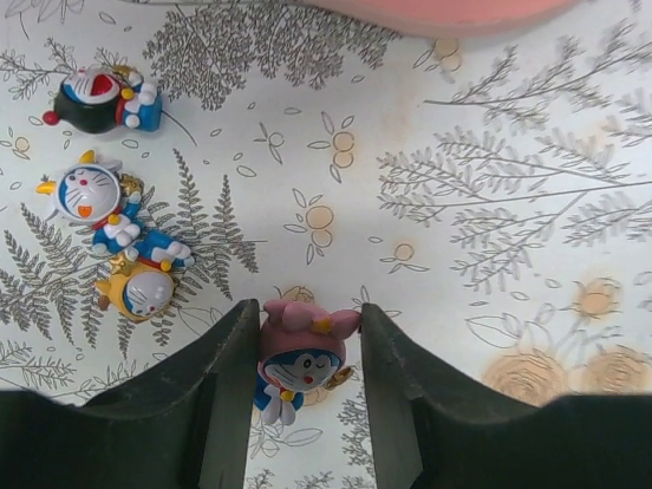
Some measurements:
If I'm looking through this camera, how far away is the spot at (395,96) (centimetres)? 21.1 centimetres
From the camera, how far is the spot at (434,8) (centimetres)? 17.8 centimetres
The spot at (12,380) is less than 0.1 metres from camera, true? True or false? false
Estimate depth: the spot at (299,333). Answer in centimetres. 13.8 centimetres
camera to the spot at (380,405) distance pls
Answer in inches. 3.9 inches
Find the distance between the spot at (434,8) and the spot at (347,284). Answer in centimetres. 12.1 centimetres
